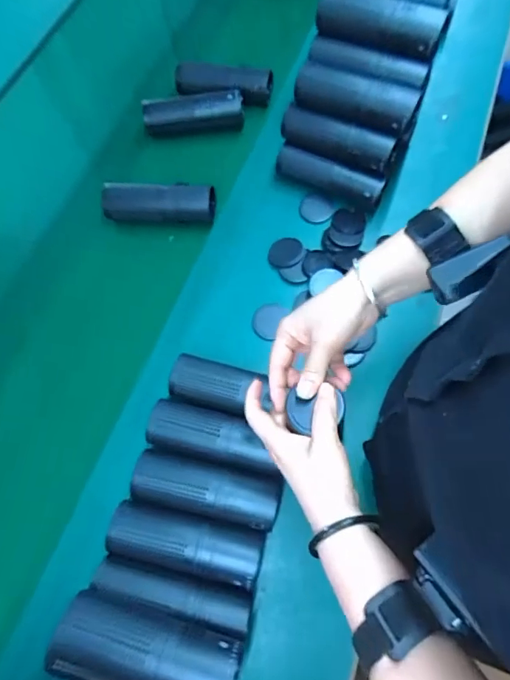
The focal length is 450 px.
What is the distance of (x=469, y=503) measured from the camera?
0.789ft

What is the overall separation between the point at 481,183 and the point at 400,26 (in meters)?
0.332

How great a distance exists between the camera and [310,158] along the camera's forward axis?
2.075 feet

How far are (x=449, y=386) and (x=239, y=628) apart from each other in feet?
1.120

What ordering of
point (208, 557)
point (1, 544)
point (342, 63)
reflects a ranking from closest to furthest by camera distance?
point (208, 557) → point (342, 63) → point (1, 544)

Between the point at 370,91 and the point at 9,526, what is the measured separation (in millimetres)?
749

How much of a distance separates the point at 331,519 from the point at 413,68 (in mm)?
550

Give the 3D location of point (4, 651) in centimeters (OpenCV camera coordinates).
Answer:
(-29.5, 36.5, 57.8)

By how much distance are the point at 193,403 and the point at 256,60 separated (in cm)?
91.8

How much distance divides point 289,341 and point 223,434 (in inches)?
6.33

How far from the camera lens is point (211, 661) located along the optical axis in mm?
415

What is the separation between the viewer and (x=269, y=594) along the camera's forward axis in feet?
1.673

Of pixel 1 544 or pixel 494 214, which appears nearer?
pixel 494 214

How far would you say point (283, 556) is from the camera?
20.44 inches

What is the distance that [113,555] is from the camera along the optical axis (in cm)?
50.1

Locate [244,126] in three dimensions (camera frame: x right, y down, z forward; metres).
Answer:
(-0.017, -0.376, 0.758)

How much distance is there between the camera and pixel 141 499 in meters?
0.519

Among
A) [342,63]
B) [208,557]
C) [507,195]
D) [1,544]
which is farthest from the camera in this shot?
[1,544]

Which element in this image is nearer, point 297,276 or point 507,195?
point 507,195

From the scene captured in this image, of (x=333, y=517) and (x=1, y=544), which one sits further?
(x=1, y=544)

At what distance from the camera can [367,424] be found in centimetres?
59.7

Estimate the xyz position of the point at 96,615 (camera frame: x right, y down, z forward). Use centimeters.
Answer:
(-14.3, 24.7, 43.7)

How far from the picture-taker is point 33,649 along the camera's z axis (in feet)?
1.806
